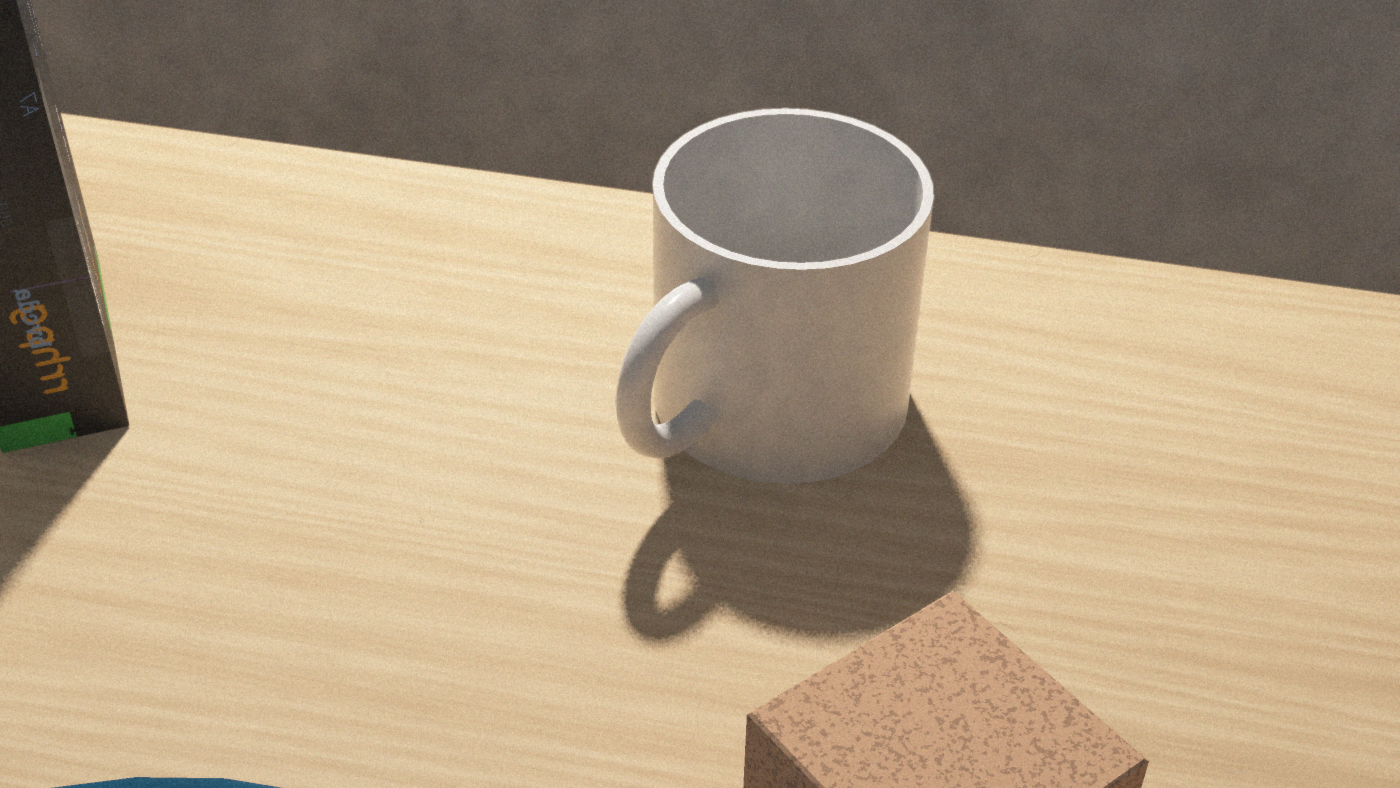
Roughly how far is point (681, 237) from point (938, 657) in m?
0.160

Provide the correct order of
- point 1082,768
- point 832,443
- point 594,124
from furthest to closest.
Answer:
point 594,124
point 832,443
point 1082,768

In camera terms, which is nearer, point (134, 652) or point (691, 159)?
point (134, 652)

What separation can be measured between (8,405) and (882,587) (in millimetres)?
269

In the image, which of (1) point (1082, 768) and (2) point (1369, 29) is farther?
(2) point (1369, 29)

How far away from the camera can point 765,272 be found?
49.7 cm

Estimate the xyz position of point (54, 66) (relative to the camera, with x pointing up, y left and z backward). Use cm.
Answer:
(19.1, 37.7, -104.5)

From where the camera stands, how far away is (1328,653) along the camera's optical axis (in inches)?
19.73

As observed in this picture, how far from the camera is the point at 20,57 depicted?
0.476 m

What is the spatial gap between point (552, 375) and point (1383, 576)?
0.263m

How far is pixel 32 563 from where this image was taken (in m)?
0.520

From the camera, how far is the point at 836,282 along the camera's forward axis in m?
0.500

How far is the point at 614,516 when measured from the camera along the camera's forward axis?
1.765 ft

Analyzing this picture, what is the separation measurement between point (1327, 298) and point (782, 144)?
0.207m

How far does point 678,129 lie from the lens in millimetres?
981

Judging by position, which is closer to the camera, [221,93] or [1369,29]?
[1369,29]

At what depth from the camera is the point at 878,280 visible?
1.663 feet

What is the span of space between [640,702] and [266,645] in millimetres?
106

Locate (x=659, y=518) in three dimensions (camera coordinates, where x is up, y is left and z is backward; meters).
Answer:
(-0.037, 0.012, -0.537)

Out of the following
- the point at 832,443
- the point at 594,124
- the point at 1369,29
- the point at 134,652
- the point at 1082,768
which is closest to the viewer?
the point at 1082,768

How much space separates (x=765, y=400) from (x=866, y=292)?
0.152 ft

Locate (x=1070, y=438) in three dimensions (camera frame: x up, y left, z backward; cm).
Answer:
(-1.4, -11.7, -56.7)

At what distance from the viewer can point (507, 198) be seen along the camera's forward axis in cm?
66.1
